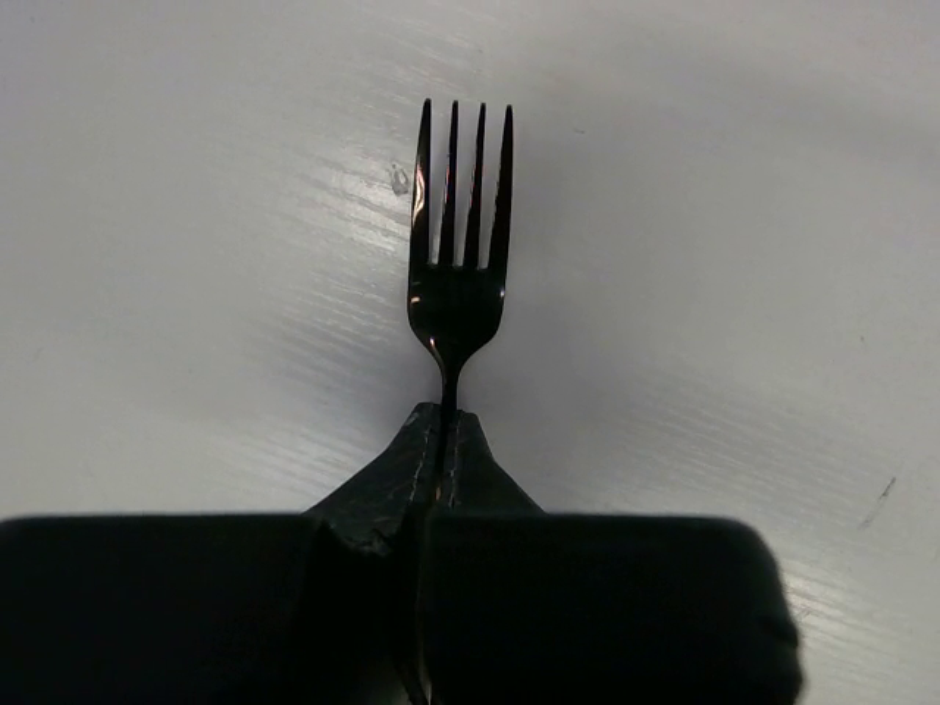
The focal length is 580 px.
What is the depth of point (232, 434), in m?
0.156
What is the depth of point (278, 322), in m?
0.149
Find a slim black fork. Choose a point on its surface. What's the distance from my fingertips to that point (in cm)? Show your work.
Where the fingertips would meet: pixel (446, 422), depth ≈ 14.9 cm
Slim black fork: pixel (456, 300), depth ≈ 13.7 cm
Forward = object depth − fingertip depth = 13.7 − 14.9 = -1.2 cm
Right of the fingertips ≈ 0.3 cm
Down from the fingertips ≈ -3.0 cm
Distance = √(forward² + right² + down²) = √((-1.2)² + 0.3² + (-3.0)²) = 3.2 cm
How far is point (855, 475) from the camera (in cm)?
15.5
